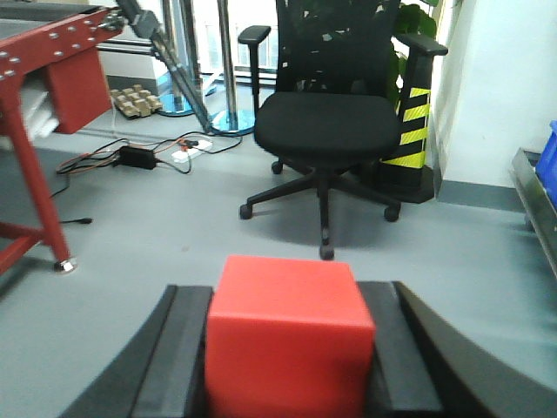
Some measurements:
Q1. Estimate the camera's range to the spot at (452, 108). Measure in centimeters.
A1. 170.7cm

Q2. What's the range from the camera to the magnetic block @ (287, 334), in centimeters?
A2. 8.0cm

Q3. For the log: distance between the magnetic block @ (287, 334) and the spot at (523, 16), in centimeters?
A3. 168.1cm

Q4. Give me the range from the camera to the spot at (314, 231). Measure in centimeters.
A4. 165.6cm

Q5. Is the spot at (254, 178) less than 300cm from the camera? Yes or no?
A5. yes

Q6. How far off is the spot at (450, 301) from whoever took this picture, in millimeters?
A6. 1362mm

